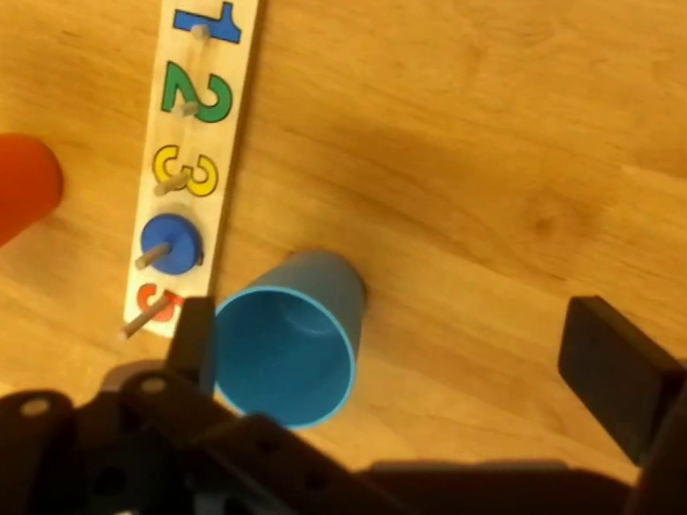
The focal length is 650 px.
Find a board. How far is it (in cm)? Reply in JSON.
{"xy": [207, 26], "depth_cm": 34.8}
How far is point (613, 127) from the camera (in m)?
0.312
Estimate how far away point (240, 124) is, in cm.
36.6
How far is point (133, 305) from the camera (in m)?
0.424
